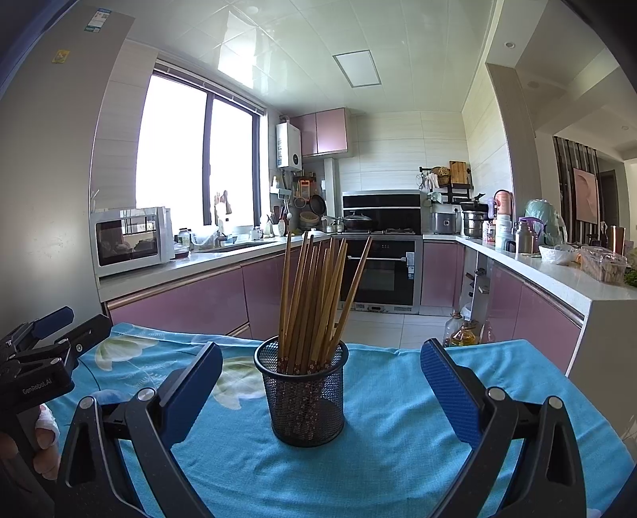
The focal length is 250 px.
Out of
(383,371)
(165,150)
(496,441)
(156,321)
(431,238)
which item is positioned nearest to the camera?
(496,441)

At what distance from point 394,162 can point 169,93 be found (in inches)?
96.04

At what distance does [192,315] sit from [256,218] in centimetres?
177.8

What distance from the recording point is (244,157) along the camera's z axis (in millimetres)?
2221

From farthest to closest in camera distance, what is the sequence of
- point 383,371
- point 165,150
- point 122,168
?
1. point 165,150
2. point 122,168
3. point 383,371

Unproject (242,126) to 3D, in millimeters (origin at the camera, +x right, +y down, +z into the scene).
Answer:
(-799, -1541, 2096)

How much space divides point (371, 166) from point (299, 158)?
857 millimetres

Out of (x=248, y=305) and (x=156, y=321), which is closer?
(x=156, y=321)

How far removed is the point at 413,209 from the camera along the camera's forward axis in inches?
98.15

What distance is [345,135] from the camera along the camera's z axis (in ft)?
8.01

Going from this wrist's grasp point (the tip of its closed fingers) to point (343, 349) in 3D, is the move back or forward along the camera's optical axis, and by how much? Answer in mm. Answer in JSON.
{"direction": "forward", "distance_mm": 102}

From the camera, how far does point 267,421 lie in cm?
24.5

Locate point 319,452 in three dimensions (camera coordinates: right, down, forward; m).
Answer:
(-0.001, 0.177, 0.200)

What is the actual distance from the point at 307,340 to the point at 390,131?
9.813ft

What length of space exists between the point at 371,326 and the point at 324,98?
2.41 metres

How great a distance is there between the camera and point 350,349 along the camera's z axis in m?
0.38

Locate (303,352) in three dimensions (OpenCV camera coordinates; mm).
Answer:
(-17, 82, 251)

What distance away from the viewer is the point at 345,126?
241.1cm

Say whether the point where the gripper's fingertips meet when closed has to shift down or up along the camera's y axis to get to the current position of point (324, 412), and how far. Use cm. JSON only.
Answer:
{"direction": "down", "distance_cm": 9.3}

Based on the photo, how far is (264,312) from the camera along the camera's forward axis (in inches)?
56.31

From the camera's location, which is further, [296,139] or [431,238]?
[296,139]

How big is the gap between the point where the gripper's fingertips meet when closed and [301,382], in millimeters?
77

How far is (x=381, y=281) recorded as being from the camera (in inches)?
94.15

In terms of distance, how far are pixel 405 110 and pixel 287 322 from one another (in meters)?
3.08

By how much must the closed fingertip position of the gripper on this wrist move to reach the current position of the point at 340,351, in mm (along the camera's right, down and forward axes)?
(20, 40, 109)

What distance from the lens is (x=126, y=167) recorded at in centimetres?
95.2

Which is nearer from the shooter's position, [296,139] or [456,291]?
[456,291]
